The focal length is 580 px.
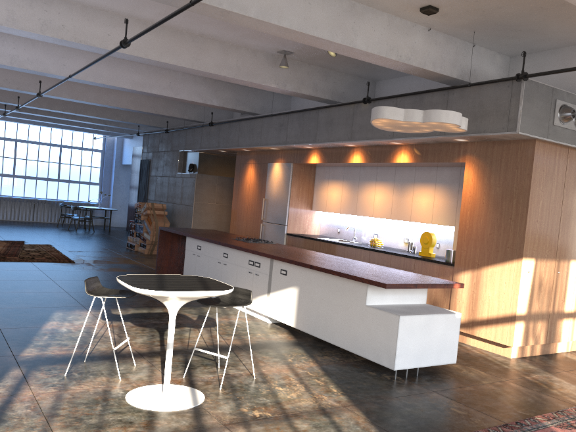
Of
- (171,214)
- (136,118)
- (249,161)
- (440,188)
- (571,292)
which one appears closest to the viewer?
(571,292)

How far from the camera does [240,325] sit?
7687mm

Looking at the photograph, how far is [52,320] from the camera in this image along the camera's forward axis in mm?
7122

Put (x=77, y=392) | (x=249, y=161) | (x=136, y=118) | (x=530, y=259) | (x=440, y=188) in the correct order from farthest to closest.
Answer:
(x=136, y=118) > (x=249, y=161) > (x=440, y=188) > (x=530, y=259) > (x=77, y=392)

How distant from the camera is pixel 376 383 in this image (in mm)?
5566

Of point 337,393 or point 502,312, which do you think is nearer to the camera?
point 337,393

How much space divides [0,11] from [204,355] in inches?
192

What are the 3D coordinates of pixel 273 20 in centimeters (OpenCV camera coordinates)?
(-15, -199, 602)

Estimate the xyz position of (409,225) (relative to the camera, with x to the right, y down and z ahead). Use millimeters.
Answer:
(2060, 155, 9768)

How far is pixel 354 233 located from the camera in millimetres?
10847

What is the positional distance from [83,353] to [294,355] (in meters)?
2.16

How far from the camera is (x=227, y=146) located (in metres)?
13.1

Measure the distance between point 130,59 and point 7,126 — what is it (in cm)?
1580

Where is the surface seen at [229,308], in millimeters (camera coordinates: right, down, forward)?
(-869, 1385, 8802)

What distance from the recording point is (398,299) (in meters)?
6.37

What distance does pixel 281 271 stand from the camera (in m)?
7.65

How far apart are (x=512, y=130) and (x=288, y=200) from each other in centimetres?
569

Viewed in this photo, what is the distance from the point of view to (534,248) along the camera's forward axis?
7.00 m

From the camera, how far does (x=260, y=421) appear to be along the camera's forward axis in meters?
4.41

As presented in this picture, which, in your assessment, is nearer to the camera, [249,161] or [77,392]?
[77,392]

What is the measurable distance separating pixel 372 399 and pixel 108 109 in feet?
44.5

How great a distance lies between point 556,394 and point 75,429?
14.6 feet
